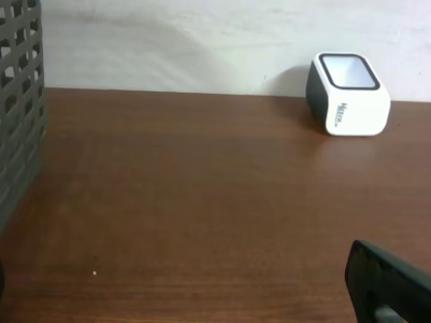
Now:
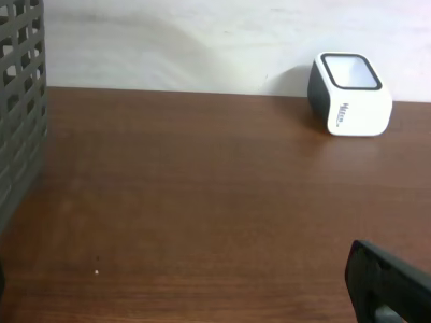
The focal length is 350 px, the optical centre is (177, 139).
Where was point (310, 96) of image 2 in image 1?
[308, 96]
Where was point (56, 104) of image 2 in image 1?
[54, 106]
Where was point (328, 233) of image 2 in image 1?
[326, 233]
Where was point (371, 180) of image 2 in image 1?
[369, 180]
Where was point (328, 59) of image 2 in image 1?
[326, 59]
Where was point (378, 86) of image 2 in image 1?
[376, 86]
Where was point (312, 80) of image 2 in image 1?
[310, 80]
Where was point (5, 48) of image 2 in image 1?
[3, 50]
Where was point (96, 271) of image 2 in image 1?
[94, 273]
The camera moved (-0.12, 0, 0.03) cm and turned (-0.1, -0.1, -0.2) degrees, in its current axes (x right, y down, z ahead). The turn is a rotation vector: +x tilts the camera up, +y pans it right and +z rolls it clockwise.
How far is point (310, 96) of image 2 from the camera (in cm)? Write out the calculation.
In image 1: (308, 96)
Lens distortion: small
Corrected for the turn = (308, 96) rotated by (0.1, 0.1, 0.2) degrees = (309, 96)
Shift in x = 309 - 310 = -1 px, too small to triangulate
Estimated depth ≈ 58.0 cm
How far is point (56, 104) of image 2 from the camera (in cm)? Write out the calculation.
In image 1: (54, 106)
Lens distortion: small
Corrected for the turn = (54, 106) rotated by (0.1, 0.1, 0.2) degrees = (55, 105)
Shift in x = 55 - 56 = -1 px, too small to triangulate
Estimated depth ≈ 56.6 cm
